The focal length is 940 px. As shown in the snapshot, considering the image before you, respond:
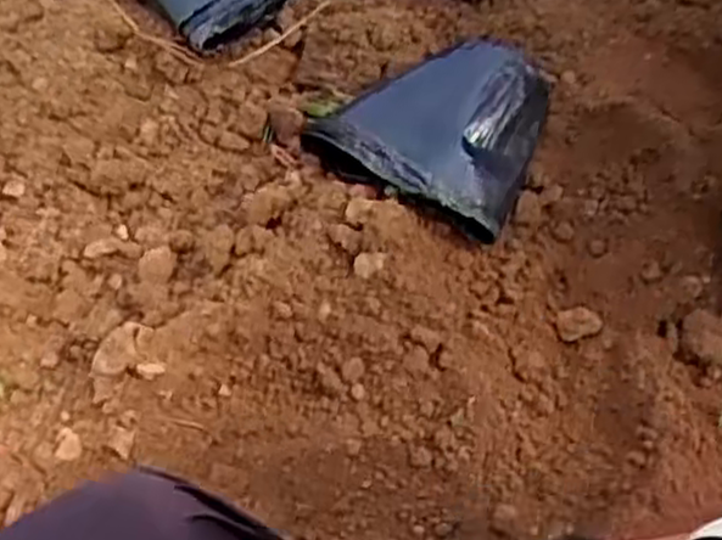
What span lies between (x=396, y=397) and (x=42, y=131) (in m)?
0.446

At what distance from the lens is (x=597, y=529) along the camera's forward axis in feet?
2.558

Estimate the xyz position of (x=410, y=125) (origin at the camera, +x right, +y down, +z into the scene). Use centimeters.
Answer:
(4.8, -13.8, 90.2)

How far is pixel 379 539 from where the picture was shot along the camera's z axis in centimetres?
80.1

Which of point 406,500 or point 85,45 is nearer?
point 406,500

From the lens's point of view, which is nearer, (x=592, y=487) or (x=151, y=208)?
(x=592, y=487)

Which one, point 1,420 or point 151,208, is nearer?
point 1,420

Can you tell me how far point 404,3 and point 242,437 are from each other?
19.64 inches

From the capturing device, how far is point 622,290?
0.911m

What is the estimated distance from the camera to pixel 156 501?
34.4 centimetres

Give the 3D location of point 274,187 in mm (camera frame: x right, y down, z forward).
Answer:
(-84, -80, 922)

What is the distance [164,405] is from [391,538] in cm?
22.3

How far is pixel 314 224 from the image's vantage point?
881 millimetres

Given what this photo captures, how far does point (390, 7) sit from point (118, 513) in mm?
774

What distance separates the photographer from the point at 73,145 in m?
0.951

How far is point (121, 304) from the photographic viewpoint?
89.0 cm

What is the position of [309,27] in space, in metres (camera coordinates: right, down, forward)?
(-0.054, -0.259, 1.006)

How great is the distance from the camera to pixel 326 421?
853 mm

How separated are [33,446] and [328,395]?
0.252 metres

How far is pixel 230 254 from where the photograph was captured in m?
0.874

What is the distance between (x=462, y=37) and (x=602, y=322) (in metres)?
0.338
